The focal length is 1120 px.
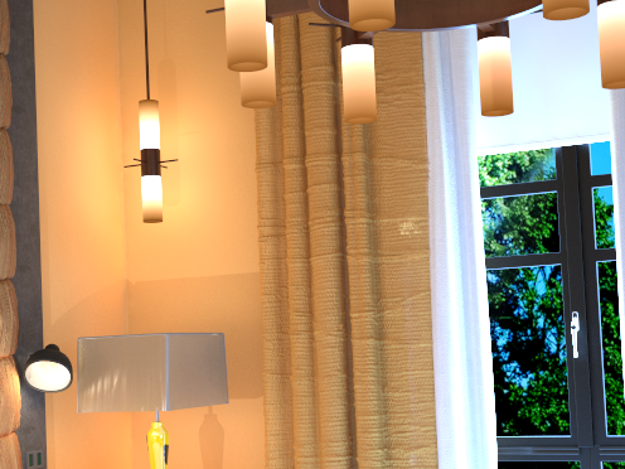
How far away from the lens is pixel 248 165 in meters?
4.92

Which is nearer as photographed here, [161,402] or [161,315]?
[161,402]

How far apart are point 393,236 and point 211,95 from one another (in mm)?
1150

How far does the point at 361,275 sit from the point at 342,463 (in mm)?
751

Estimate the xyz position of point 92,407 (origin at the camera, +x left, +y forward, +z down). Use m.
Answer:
(0.86, 4.32, 0.68)

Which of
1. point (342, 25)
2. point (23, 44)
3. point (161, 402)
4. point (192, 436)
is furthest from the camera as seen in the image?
point (192, 436)

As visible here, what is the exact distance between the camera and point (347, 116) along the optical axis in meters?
3.03

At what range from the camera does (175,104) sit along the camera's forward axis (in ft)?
16.7

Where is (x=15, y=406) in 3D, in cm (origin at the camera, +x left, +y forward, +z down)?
(113, 417, 65)

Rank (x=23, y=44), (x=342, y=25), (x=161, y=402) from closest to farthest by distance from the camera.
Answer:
(x=342, y=25) → (x=161, y=402) → (x=23, y=44)

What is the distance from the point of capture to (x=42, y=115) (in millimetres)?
4659

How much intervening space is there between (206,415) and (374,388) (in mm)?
908

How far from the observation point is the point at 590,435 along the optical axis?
14.7ft

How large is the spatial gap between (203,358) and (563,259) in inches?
59.8

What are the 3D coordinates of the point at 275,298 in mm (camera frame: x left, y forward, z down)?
(155, 4623, 264)

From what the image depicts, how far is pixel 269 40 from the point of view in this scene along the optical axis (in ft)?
9.12

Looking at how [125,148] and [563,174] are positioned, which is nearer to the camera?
[563,174]

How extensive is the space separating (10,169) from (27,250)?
335 millimetres

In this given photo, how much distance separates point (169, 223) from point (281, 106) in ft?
2.59

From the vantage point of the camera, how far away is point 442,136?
4.42 metres

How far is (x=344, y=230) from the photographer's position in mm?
4568

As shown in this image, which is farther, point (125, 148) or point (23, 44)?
point (125, 148)

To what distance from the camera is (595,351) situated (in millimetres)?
4512
